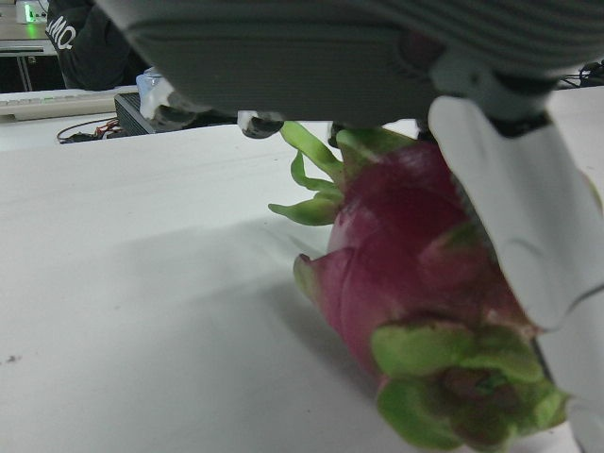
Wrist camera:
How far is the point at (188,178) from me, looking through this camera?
389 millimeters.

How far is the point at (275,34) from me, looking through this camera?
75 millimeters.

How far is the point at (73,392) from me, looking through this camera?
187 millimeters.

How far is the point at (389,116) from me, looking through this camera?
95 millimeters.

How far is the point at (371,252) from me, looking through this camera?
149 millimeters.

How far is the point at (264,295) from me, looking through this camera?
249 millimeters.

